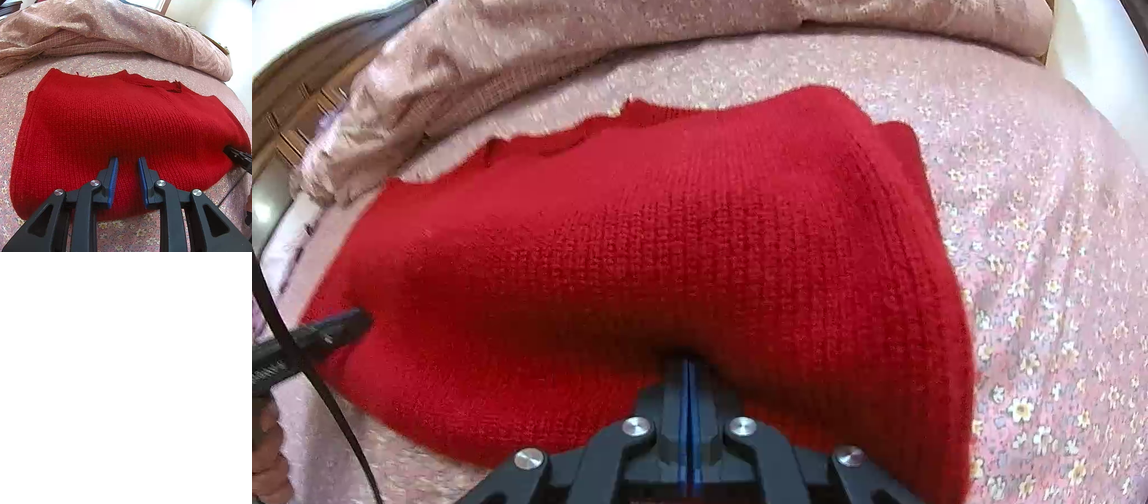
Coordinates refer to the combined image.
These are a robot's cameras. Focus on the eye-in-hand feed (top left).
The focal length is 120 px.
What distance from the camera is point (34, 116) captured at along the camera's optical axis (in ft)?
0.343

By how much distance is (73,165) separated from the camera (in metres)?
0.099

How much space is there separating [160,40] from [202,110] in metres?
0.253

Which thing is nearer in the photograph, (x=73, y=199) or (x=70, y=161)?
(x=73, y=199)

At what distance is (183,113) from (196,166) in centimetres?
7.1

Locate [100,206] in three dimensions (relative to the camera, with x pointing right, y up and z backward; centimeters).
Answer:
(-1.7, -5.2, -6.4)

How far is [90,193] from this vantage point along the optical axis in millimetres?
65

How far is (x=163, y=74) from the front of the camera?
12.04 inches

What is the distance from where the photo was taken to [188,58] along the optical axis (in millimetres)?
361

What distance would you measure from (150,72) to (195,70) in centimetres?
31.3

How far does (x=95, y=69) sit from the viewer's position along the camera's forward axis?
0.781 ft

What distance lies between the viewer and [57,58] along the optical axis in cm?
23.8

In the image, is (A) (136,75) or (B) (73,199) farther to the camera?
(A) (136,75)

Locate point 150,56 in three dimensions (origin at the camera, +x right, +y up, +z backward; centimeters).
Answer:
(8.4, 24.6, -36.1)

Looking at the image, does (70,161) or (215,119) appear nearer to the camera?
(70,161)

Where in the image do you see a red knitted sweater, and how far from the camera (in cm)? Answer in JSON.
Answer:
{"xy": [124, 127], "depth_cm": 11.3}

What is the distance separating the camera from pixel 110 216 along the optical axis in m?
0.087

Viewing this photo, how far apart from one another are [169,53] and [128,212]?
0.439 metres

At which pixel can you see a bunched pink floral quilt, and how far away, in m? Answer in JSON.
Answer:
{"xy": [108, 29], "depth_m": 0.221}
